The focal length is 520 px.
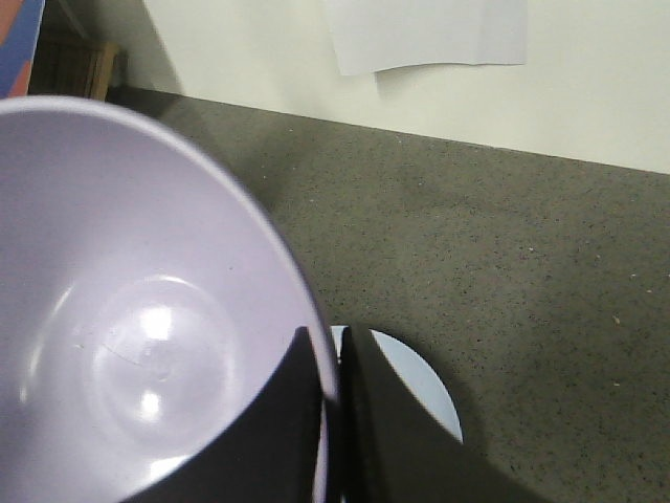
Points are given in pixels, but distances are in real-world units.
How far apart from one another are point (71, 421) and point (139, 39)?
855 mm

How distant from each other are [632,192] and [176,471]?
0.559m

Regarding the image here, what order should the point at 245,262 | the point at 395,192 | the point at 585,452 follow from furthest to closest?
the point at 395,192
the point at 585,452
the point at 245,262

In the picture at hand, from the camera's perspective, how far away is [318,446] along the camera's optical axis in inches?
3.26

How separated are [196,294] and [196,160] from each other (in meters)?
0.050

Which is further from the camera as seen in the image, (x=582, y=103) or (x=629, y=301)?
(x=582, y=103)

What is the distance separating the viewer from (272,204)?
2.133ft

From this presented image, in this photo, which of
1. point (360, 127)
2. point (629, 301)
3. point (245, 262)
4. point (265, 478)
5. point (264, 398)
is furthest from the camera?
point (360, 127)

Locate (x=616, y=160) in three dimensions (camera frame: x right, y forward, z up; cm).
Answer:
(28.9, 54.2, 8.7)

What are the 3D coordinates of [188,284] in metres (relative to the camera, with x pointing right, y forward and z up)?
(-0.045, 0.154, -0.012)

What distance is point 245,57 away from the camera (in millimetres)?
748

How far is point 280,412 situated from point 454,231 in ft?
1.590

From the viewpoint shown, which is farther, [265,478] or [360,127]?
[360,127]

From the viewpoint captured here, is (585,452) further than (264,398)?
Yes

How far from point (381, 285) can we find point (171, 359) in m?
0.377

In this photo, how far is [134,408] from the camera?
0.155 meters

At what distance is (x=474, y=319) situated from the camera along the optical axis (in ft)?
1.535

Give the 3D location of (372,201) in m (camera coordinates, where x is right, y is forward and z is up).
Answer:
(0.040, 0.606, 0.049)

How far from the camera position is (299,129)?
74.9 centimetres

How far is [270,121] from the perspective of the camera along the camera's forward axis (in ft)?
2.574

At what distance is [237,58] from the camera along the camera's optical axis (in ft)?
2.494

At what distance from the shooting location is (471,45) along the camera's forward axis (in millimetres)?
522

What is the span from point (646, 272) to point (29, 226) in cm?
47.5
